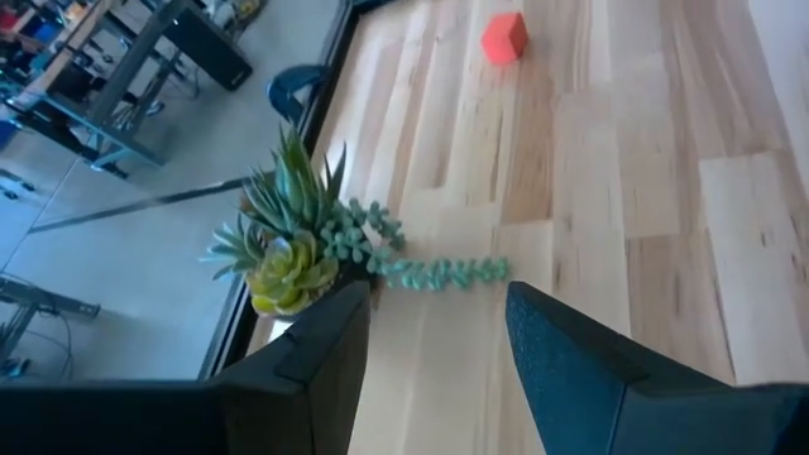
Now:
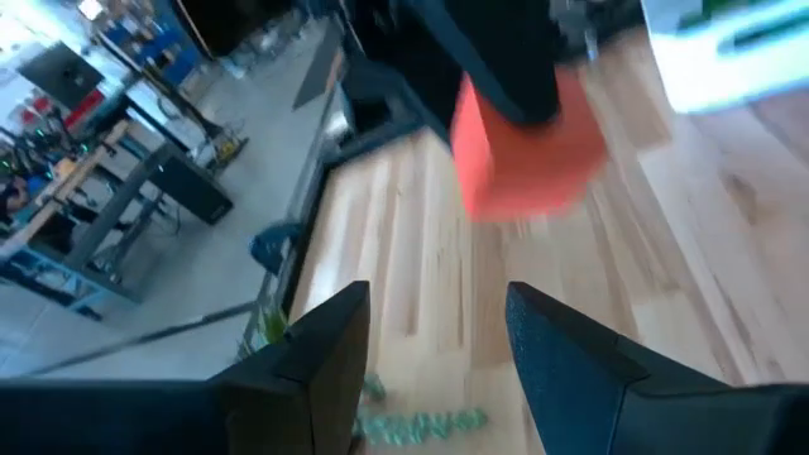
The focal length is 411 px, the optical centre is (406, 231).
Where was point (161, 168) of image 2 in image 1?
[175, 21]
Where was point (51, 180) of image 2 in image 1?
[62, 26]
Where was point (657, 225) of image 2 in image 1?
[754, 76]
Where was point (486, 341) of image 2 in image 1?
[521, 196]
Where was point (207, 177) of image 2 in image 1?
[226, 38]
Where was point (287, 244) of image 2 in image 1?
[309, 92]
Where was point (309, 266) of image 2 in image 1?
[332, 115]
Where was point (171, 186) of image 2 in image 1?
[187, 44]
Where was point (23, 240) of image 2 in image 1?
[41, 89]
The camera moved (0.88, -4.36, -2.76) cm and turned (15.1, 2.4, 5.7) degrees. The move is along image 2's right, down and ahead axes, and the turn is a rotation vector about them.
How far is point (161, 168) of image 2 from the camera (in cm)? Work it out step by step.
Match in image 1: (175, 21)
Lens distortion: small
Corrected for the turn = (175, 21) rotated by (-15.1, -2.4, -5.7) degrees = (159, 163)
Shift in y = 163 - 168 = -5 px, too small to triangulate
Depth by eye ~ 316.2 cm
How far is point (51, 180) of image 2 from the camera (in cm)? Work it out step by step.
Match in image 1: (62, 26)
Lens distortion: small
Corrected for the turn = (62, 26) rotated by (-15.1, -2.4, -5.7) degrees = (48, 176)
Shift in y = 176 - 180 = -4 px, too small to triangulate
Depth by eye ~ 337.8 cm
